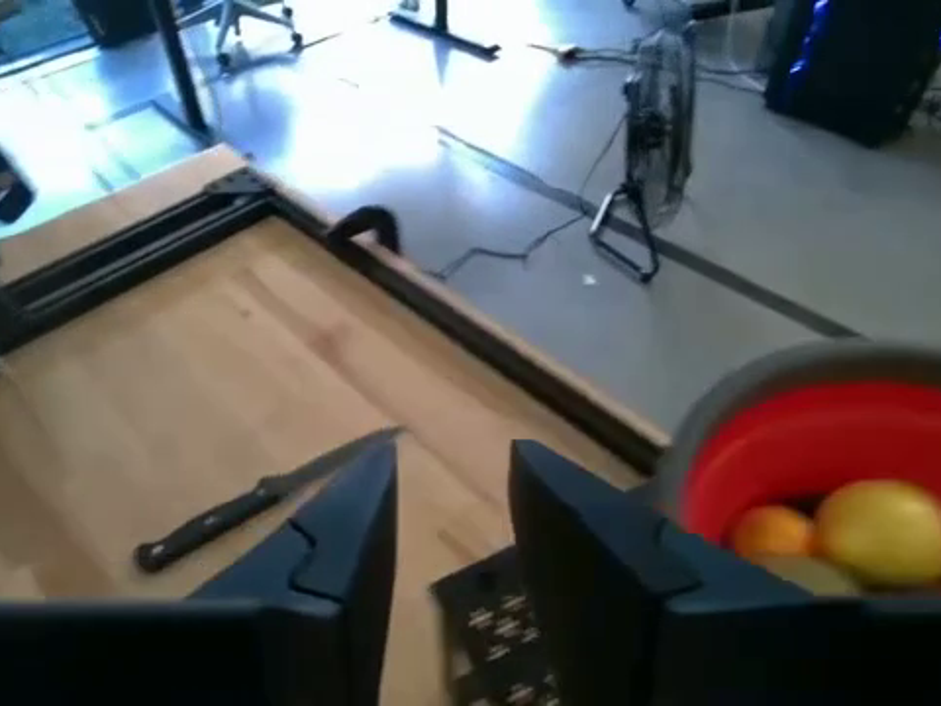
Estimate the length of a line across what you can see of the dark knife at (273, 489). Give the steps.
Physical size ≈ 20.3 cm
Edges: (136, 565), (387, 428)
Size in the image = √((387 - 136)² + (565 - 428)²) = 286 px
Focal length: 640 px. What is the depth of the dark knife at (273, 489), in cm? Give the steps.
Depth = focal length × physical size / size in the image = 640 × 20.3 / 286 = 45.4 cm
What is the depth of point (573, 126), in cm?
262.2
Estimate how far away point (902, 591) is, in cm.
23.1
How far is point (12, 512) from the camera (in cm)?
46.9
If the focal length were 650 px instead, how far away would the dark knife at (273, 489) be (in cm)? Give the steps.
Depth = focal length × physical size / size in the image = 650 × 20.3 / 286 = 46.1 cm
